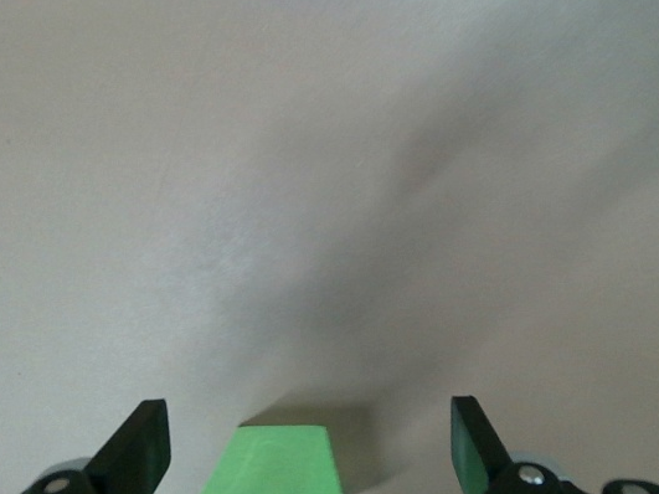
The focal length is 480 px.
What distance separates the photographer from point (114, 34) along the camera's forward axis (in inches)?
9.27

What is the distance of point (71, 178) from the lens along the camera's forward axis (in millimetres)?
270

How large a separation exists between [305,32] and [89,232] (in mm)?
169

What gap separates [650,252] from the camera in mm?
221

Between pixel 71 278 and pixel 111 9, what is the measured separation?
0.158 meters

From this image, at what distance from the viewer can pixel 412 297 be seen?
0.255 meters

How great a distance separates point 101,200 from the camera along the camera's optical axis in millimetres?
271

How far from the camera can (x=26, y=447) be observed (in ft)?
1.184

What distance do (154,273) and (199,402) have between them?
0.091m

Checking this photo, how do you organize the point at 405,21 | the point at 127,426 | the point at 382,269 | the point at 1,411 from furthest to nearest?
the point at 1,411 → the point at 382,269 → the point at 405,21 → the point at 127,426

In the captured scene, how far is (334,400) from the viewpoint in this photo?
29.0 centimetres

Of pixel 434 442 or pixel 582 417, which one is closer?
pixel 582 417

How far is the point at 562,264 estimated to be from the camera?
232 millimetres

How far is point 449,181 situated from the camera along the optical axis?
22.8 cm

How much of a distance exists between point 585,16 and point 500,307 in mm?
139

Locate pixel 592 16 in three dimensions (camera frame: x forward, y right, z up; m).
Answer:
(0.191, 0.109, 0.096)

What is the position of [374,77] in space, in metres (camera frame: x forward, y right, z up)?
(0.218, 0.021, 0.078)

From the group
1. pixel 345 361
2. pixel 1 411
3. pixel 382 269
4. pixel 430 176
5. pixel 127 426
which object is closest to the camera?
pixel 127 426

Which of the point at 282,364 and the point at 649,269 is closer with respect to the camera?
the point at 649,269

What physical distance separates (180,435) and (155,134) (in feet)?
0.654

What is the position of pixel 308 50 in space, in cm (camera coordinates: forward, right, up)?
(22.0, -1.0, 9.1)
